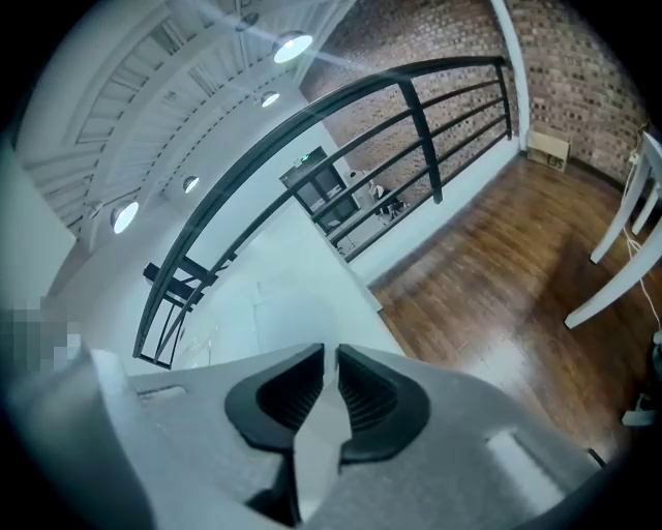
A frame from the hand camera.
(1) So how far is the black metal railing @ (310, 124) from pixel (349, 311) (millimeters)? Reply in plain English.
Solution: It comes to 698 millimeters.
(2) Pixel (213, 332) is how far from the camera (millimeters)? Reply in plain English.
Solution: Its depth is about 295 millimeters.
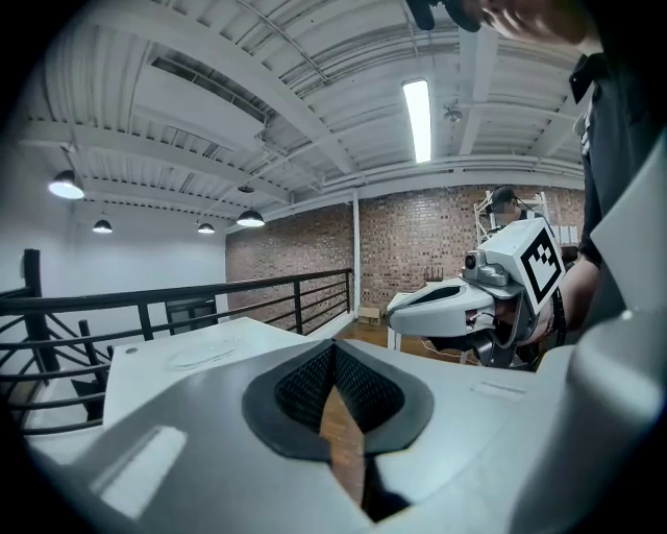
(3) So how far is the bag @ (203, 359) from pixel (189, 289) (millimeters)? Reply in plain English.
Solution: It comes to 626 millimeters.
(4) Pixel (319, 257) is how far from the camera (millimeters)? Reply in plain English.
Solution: Its depth is about 3685 millimeters.
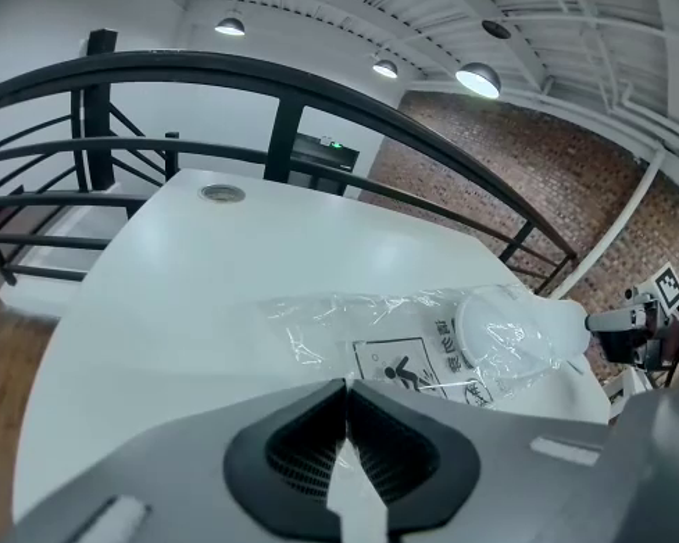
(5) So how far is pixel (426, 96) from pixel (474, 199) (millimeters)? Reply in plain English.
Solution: It comes to 3151 millimeters.
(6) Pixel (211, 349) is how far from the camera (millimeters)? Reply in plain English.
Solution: Its depth is about 123 millimeters.
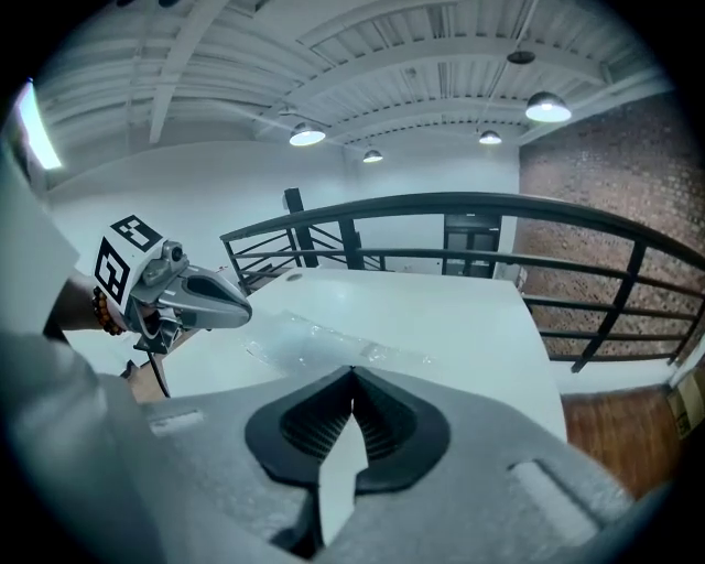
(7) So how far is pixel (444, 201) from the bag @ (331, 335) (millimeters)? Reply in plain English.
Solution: It comes to 566 millimeters.
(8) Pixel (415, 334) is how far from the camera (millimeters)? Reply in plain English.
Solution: Its depth is about 287 millimeters.
